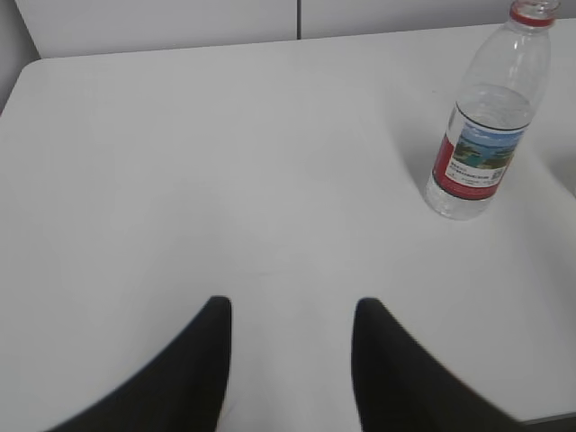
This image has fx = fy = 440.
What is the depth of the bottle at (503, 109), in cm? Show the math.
Actual span ≈ 6.4 cm
Opposite edges: (458, 87), (530, 122)
Span in pixels = sqrt((530 - 458)^2 + (122 - 87)^2) = 80 px
Depth = focal length * actual span / span in pixels = 440 * 6.4 / 80 = 35.2 cm
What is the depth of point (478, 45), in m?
0.67
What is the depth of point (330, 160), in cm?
50.7
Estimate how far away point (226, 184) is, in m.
0.48
